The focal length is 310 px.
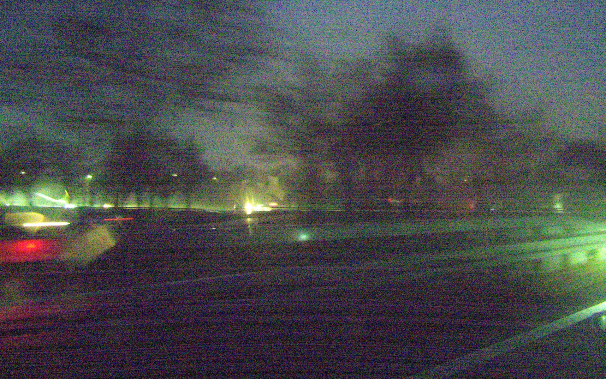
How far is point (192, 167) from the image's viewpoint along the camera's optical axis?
117 ft

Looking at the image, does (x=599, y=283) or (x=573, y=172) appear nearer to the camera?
(x=599, y=283)

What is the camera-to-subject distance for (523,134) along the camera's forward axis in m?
16.2

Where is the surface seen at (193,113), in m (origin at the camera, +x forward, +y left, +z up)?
(6.86, 2.48, 1.66)

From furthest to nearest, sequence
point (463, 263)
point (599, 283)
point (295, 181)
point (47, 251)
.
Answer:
point (295, 181) > point (47, 251) > point (599, 283) > point (463, 263)

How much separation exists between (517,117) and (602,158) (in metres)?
10.4

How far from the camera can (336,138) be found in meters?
11.7

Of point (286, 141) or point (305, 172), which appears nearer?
point (286, 141)

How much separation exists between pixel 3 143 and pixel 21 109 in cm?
5261

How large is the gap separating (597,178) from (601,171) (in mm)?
883

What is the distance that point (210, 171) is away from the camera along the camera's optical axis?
40.1 meters

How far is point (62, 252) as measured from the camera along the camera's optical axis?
870 centimetres

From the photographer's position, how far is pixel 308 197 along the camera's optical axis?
1598 cm

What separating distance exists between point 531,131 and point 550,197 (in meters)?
57.0

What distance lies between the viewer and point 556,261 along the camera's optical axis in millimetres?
7564

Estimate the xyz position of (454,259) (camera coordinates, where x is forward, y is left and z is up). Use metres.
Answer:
(4.48, -2.16, -0.94)

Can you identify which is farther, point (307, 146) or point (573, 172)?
point (573, 172)

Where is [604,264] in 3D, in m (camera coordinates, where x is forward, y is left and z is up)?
(7.23, -6.96, -1.63)

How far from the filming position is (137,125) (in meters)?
7.55

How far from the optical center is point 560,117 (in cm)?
1650

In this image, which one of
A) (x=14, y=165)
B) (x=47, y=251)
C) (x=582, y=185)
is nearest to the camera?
(x=47, y=251)

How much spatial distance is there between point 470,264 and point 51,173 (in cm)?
5972

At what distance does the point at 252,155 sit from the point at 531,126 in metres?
15.4
